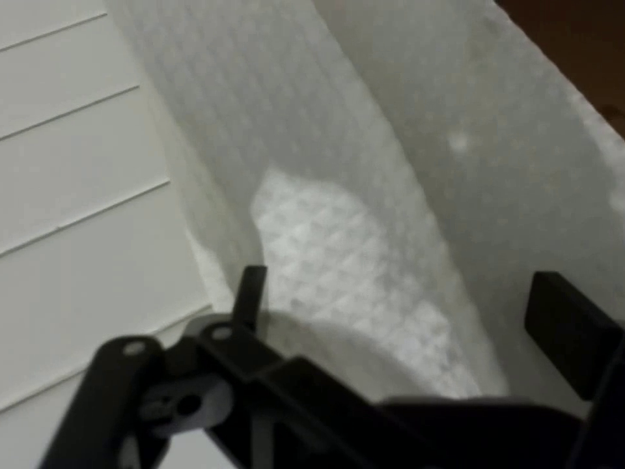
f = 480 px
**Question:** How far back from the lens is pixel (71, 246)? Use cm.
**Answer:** It's about 24.9 centimeters away.

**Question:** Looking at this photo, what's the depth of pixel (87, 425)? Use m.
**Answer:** Pixel (87, 425) sits about 0.083 meters away.

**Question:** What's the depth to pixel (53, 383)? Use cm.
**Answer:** Pixel (53, 383) sits about 21.9 centimeters away.

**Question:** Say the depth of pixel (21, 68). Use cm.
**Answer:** 30.8 centimeters or so.

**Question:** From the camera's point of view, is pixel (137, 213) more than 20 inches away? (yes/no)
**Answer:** no

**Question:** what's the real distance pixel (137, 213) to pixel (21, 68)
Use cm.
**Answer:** approx 14.5 centimeters

